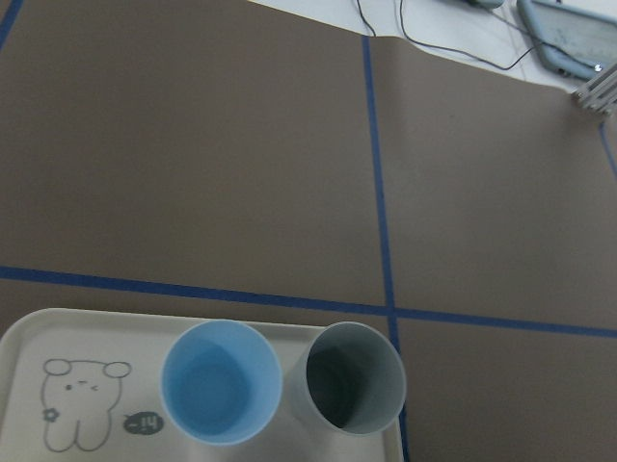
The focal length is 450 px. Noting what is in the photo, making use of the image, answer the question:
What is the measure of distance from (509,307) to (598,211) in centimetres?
24.0

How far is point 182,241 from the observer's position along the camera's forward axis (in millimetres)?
405

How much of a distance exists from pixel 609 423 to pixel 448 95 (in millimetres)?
433

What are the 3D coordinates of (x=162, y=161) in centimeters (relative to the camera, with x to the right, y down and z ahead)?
(-14.2, -7.0, 43.3)

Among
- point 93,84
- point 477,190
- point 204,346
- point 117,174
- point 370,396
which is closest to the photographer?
point 204,346

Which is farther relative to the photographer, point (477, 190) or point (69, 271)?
point (477, 190)

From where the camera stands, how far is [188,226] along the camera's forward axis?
413 mm

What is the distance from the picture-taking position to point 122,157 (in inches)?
16.63

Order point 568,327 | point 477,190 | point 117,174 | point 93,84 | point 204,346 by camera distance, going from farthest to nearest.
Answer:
point 477,190 > point 568,327 > point 93,84 > point 117,174 > point 204,346

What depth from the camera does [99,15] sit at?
19.17 inches

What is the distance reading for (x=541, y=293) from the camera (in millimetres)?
511

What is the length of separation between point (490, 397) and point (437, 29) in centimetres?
71.0

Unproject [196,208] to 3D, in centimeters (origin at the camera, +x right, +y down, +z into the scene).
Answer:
(-10.6, -2.4, 42.3)

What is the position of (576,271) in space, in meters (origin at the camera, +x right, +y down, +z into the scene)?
(0.325, 0.047, 0.543)

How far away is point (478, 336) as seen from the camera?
0.46 metres

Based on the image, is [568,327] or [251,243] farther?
[568,327]

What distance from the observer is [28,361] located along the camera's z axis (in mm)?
324

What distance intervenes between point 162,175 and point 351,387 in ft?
0.85

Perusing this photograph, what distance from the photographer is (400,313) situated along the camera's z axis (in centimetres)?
44.2

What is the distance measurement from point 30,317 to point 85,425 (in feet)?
0.29

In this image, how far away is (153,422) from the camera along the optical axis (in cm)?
33.3

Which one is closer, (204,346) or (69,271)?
(204,346)

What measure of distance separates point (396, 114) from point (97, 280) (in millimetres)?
396
